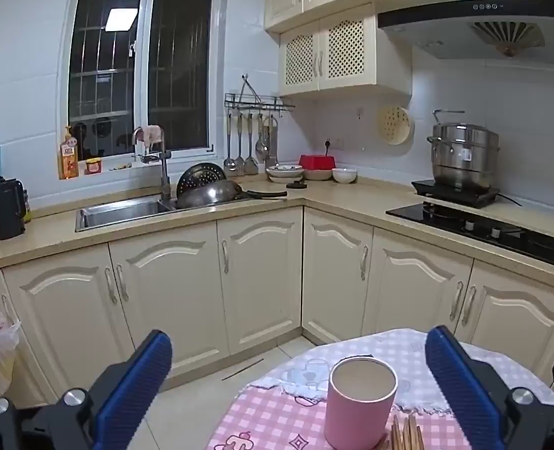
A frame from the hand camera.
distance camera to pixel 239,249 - 128 cm.
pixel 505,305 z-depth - 71 cm.
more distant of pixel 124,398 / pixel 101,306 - Pixel 101,306.
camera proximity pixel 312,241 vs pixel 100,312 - Pixel 100,312.
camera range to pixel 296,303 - 156 cm.
